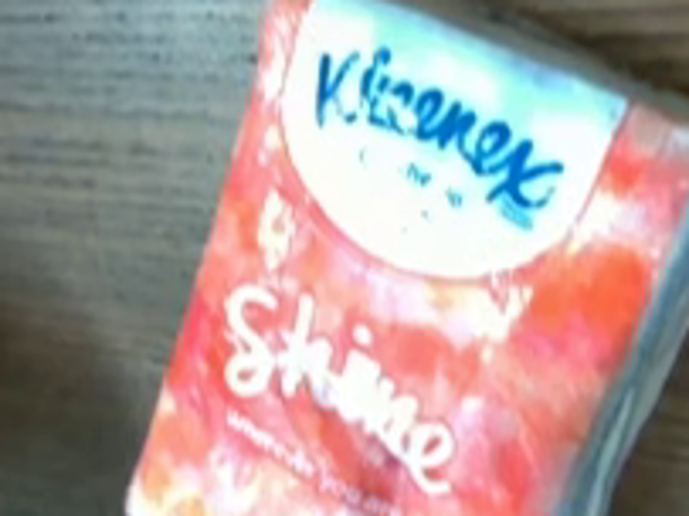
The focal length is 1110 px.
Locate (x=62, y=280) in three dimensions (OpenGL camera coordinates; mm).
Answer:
(-44, -3, -179)

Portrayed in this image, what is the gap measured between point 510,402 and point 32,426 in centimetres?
10.0

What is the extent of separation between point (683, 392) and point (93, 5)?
102 mm

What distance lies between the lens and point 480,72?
0.113m

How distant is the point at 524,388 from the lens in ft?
0.376

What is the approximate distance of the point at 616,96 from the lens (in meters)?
0.107

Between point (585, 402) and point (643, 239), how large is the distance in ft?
0.059

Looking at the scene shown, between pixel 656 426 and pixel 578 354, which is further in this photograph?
pixel 656 426

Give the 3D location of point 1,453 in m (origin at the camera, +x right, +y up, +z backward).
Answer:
(-0.056, -0.032, -0.192)

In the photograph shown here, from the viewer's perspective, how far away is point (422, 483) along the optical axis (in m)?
0.122

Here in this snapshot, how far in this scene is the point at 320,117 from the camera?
124 millimetres

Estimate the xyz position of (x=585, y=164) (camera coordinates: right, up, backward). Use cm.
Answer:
(2.4, 0.9, -10.9)

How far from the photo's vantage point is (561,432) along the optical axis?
11.3cm

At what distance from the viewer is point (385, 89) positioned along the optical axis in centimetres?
11.9

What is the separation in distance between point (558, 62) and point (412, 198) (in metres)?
0.021

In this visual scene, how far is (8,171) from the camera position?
18.1 cm

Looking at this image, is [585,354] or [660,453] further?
[660,453]

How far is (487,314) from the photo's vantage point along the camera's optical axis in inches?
4.56
